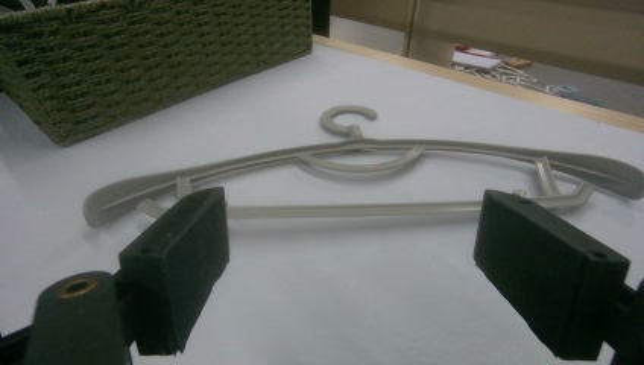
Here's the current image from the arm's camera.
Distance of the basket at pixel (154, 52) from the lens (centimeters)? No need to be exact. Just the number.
36

